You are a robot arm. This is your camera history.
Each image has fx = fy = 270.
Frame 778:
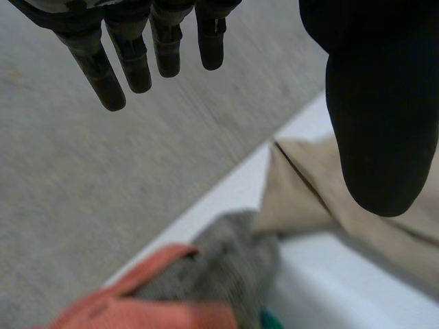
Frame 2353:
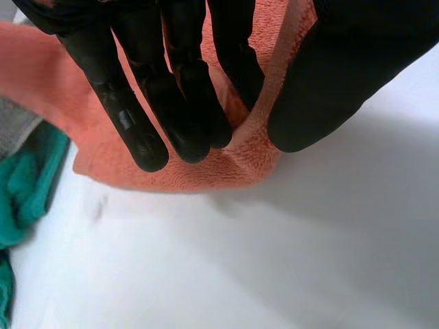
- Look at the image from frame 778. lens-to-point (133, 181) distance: 55.8 cm.
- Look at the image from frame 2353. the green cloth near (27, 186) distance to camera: 29.3 cm.
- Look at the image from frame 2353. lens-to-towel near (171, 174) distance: 19.7 cm.
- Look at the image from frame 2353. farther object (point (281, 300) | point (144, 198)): Point (144, 198).
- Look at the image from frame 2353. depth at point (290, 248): 14.8 cm.
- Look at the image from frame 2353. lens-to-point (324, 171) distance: 14.9 cm.
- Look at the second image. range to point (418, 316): 11.8 cm.
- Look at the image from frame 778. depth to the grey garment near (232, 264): 25.9 cm.
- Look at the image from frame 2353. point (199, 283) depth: 17.3 cm.
